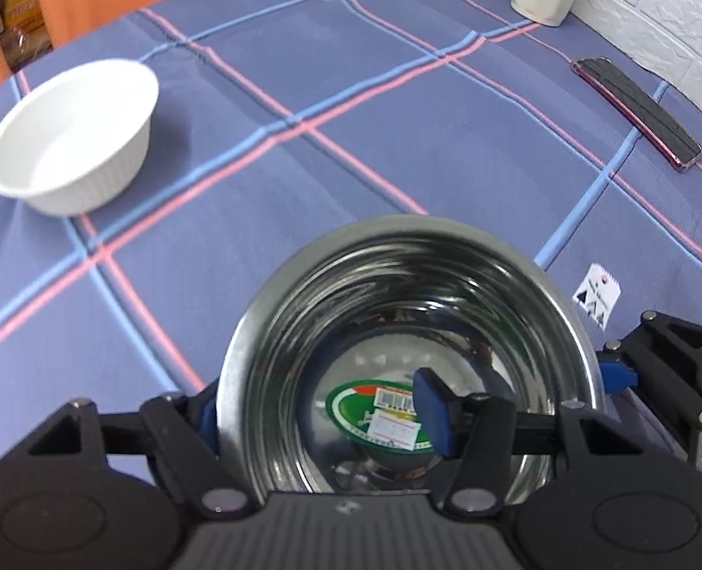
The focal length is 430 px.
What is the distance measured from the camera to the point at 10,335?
0.569 feet

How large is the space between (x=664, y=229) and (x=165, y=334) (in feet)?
1.113

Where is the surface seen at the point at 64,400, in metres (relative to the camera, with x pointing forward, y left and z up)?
(0.164, 0.136, -0.056)

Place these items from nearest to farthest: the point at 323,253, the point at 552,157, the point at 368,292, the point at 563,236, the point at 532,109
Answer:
the point at 323,253 < the point at 368,292 < the point at 563,236 < the point at 552,157 < the point at 532,109

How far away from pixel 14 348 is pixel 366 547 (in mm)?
216

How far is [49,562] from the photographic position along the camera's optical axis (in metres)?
0.038

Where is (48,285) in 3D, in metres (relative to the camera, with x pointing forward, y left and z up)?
(0.190, 0.167, -0.002)

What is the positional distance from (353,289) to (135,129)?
0.465 feet

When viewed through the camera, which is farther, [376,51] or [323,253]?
[376,51]

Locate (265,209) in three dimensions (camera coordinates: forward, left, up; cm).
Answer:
(22.6, 4.7, 4.1)

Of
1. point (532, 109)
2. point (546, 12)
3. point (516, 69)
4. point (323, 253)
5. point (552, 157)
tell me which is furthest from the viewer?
point (546, 12)

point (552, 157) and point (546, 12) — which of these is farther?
point (546, 12)

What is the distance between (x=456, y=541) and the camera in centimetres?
5.2

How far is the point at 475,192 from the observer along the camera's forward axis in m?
0.247

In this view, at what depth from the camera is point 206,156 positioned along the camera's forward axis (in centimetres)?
24.2

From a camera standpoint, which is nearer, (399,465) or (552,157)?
(399,465)

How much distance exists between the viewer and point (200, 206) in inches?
8.80

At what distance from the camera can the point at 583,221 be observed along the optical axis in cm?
24.7

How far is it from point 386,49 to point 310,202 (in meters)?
0.184

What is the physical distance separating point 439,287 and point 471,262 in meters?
0.017

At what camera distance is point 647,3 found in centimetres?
33.3

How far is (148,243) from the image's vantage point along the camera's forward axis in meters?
0.210

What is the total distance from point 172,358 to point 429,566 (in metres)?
0.163
